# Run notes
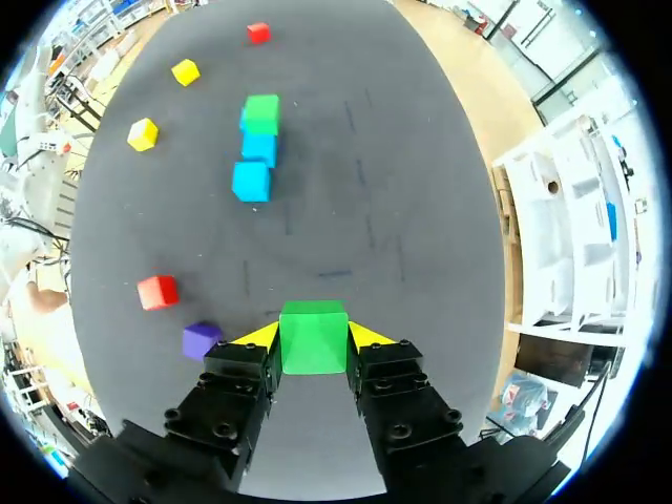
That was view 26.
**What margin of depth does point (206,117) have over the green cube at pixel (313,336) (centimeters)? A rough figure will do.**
Roughly 14 cm.

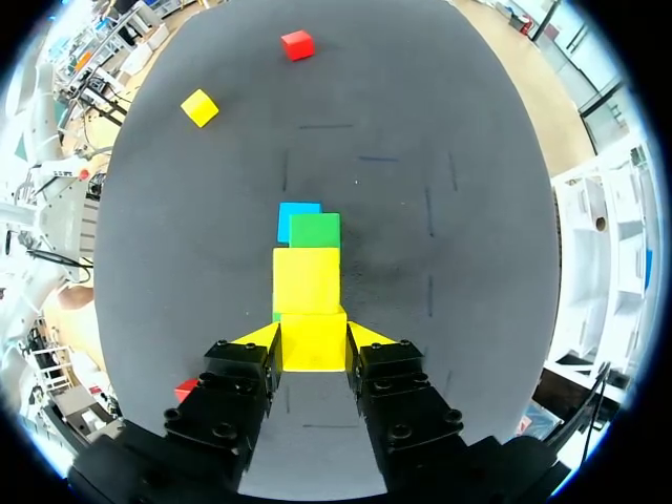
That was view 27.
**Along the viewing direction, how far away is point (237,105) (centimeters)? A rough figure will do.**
Roughly 21 cm.

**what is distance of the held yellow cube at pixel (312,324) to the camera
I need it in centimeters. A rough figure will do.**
Roughly 10 cm.

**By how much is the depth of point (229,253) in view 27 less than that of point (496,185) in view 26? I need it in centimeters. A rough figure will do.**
90 cm.

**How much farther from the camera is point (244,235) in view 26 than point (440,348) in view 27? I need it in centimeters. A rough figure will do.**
5 cm.

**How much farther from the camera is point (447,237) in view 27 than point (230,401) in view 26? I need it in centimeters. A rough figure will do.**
12 cm.

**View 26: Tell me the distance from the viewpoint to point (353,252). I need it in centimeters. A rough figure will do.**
Roughly 22 cm.

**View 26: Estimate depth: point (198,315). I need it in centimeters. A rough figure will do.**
Roughly 20 cm.

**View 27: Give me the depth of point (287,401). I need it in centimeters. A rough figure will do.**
Roughly 18 cm.

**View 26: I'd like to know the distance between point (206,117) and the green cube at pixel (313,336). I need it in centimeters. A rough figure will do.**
Roughly 29 cm.

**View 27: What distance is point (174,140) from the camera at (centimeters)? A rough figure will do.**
Roughly 21 cm.

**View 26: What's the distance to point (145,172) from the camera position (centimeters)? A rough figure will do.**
Roughly 21 cm.

